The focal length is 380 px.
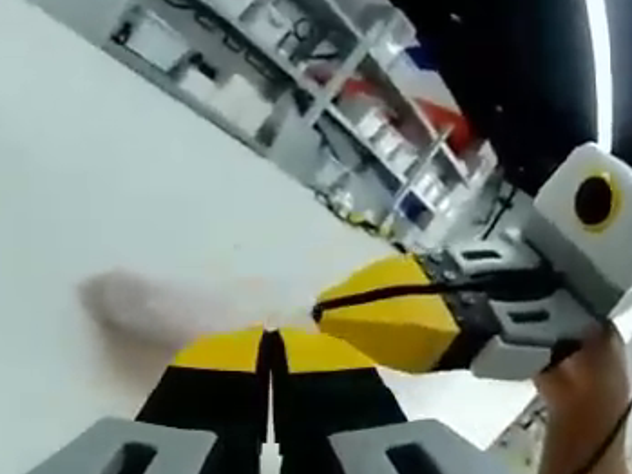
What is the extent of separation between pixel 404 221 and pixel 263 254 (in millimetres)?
3956

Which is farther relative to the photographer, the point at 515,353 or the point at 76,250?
the point at 76,250

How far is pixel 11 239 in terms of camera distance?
0.468 feet

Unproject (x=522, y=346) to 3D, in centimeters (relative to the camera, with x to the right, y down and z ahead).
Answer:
(8.3, 4.8, 13.6)

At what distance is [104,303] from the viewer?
167 mm

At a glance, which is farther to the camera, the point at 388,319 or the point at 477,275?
the point at 477,275

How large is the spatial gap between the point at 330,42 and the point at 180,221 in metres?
3.439

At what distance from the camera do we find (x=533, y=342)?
5.34 inches

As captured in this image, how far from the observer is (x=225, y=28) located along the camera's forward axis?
2584 millimetres

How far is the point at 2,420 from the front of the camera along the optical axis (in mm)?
79

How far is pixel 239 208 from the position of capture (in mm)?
515

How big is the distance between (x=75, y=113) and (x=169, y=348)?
30.3cm

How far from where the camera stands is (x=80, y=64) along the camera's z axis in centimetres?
52.7

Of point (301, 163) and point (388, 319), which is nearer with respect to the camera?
point (388, 319)

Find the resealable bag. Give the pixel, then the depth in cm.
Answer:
[158, 306], 20.2 cm

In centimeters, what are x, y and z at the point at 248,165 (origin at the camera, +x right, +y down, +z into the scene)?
(-16.0, -17.0, 90.1)

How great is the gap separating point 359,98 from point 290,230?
3.074 metres

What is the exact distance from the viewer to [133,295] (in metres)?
0.192
